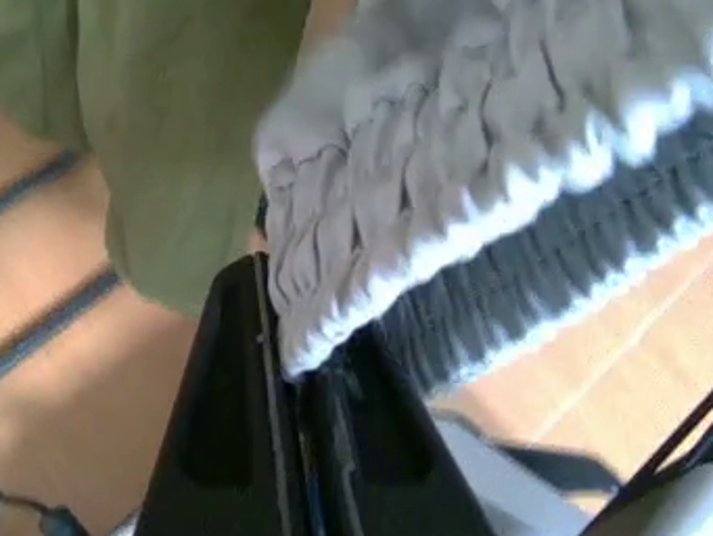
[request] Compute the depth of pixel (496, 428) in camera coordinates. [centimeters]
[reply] 87.0 cm
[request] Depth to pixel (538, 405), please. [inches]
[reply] 35.1 in
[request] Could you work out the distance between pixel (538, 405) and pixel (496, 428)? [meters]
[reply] 0.063 m
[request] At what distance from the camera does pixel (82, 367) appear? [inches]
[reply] 28.4 in
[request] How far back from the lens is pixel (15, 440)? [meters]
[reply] 0.667 m
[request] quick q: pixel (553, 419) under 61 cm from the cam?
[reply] no
